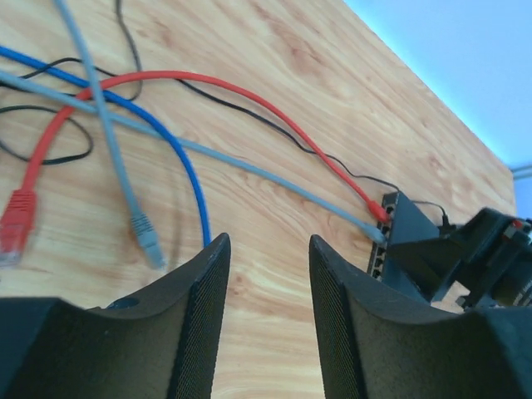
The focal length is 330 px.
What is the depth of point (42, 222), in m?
0.199
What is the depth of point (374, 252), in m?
0.383
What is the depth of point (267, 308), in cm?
28.5
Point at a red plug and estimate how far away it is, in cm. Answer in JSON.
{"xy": [19, 212], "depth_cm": 18.6}
